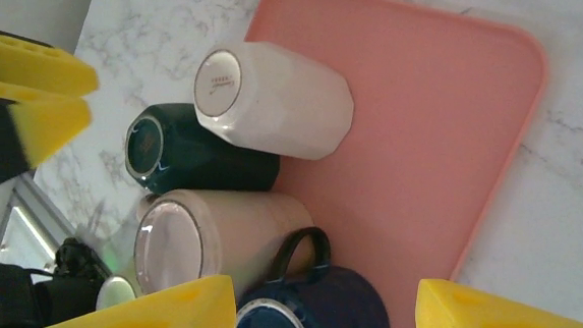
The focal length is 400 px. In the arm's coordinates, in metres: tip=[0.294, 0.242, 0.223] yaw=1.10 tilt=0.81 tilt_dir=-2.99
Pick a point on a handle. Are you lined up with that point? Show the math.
Handle: pixel (319, 239)
Spot straight below the gripper: (488, 248)
Offset right in the picture: about -0.123 m
Offset up in the picture: about 0.004 m
Picture right, in the arm's axes = (cos(yaw), sin(yaw)) = (cos(1.10), sin(1.10)) = (0.454, 0.891)
Picture up, in the arm's axes = (-sin(yaw), cos(yaw)) = (-0.891, 0.454)
Move = offset right * picture right + offset up * picture up = -0.123 * (0.454, 0.891) + 0.004 * (-0.891, 0.454) = (-0.059, -0.108) m
Target = tip + move = (0.294, 0.242) + (-0.059, -0.108) = (0.235, 0.134) m
Distance to move = sqrt((-0.059)^2 + (-0.108)^2) = 0.123 m
Lined up (within 0.02 m)? 0.123 >= 0.02, so no
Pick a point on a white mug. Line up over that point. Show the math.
White mug: pixel (266, 98)
Spot straight below the gripper: (488, 248)
Offset right in the picture: about -0.110 m
Offset up in the picture: about 0.094 m
Picture right, in the arm's axes = (cos(yaw), sin(yaw)) = (cos(1.10), sin(1.10)) = (0.454, 0.891)
Picture up, in the arm's axes = (-sin(yaw), cos(yaw)) = (-0.891, 0.454)
Move = offset right * picture right + offset up * picture up = -0.110 * (0.454, 0.891) + 0.094 * (-0.891, 0.454) = (-0.134, -0.055) m
Target = tip + move = (0.294, 0.242) + (-0.134, -0.055) = (0.160, 0.187) m
Distance to move = sqrt((-0.134)^2 + (-0.055)^2) = 0.145 m
Lined up already (within 0.02 m)? 0.145 >= 0.02, so no
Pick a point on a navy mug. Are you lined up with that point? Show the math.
Navy mug: pixel (313, 326)
Spot straight below the gripper: (488, 248)
Offset right in the picture: about -0.087 m
Offset up in the picture: about -0.043 m
Picture right, in the arm's axes = (cos(yaw), sin(yaw)) = (cos(1.10), sin(1.10)) = (0.454, 0.891)
Picture up, in the arm's axes = (-sin(yaw), cos(yaw)) = (-0.891, 0.454)
Move = offset right * picture right + offset up * picture up = -0.087 * (0.454, 0.891) + (-0.043) * (-0.891, 0.454) = (-0.001, -0.097) m
Target = tip + move = (0.294, 0.242) + (-0.001, -0.097) = (0.293, 0.145) m
Distance to move = sqrt((-0.001)^2 + (-0.097)^2) = 0.097 m
Lined up (within 0.02 m)? 0.097 >= 0.02, so no
